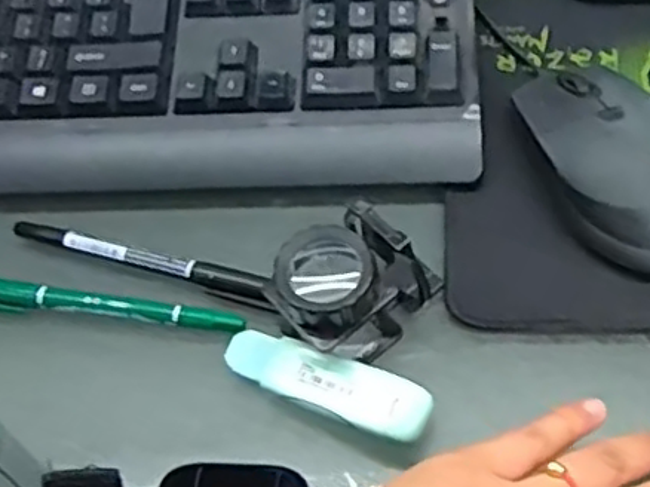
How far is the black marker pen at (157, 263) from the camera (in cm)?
38.3
